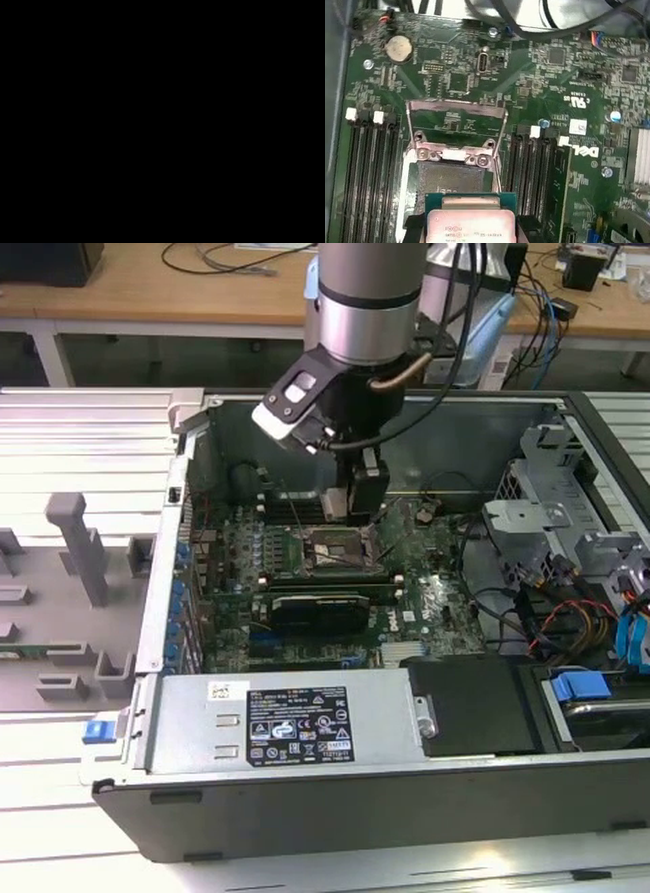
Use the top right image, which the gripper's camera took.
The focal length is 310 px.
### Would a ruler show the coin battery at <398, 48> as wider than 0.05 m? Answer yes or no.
no

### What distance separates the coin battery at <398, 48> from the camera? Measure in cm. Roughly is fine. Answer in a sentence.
The range from the camera to the coin battery at <398, 48> is 24 cm.

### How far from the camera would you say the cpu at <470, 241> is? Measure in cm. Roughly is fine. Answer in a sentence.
The camera is separated from the cpu at <470, 241> by 14 cm.

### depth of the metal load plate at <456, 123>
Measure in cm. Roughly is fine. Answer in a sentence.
The z-distance from the camera to the metal load plate at <456, 123> is 24 cm.

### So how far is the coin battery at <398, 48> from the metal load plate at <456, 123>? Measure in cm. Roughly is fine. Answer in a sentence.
A string stretched from the coin battery at <398, 48> to the metal load plate at <456, 123> would measure 7 cm.

